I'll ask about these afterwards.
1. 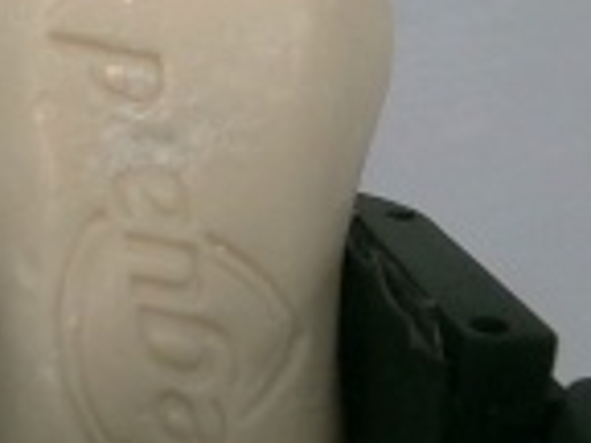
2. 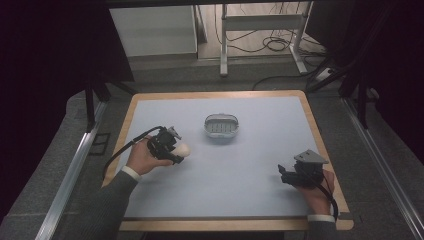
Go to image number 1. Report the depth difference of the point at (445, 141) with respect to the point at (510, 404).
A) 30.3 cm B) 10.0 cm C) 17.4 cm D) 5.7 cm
B)
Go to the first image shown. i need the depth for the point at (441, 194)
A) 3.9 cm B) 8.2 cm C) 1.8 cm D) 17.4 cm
D)
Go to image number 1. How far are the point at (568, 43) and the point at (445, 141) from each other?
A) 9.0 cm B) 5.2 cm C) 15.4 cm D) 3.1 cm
D)
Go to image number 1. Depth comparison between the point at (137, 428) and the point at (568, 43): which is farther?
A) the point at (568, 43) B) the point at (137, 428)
A)
